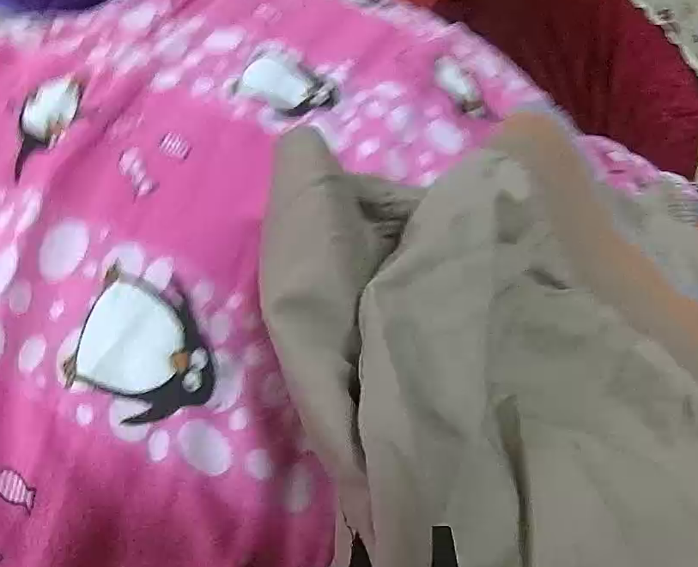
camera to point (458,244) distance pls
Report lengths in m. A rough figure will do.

About 0.14 metres.

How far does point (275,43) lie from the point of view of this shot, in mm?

Looks like 259 millimetres.

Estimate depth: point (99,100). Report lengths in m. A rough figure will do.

Looks like 0.21 metres.

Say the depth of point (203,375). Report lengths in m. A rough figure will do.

0.17 metres from the camera.

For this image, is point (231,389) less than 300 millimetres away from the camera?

Yes

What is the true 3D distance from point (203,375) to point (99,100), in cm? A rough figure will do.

Around 14 centimetres.

